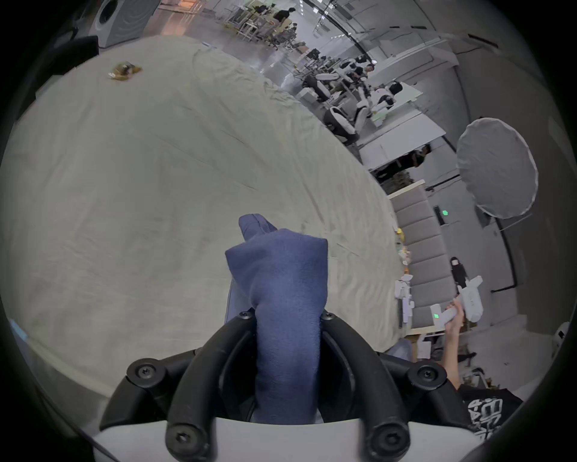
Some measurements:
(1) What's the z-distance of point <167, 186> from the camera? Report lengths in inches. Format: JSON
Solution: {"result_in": 8.2}
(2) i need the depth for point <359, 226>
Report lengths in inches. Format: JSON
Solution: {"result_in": 24.7}
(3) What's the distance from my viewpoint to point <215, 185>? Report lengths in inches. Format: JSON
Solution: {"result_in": 10.6}
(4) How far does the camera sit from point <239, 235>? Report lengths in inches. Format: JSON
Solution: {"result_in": 10.6}
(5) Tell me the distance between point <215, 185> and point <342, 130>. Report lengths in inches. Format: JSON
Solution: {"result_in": 111.9}
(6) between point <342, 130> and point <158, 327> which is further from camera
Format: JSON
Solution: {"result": "point <342, 130>"}
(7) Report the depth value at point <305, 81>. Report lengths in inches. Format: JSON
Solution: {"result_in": 103.6}
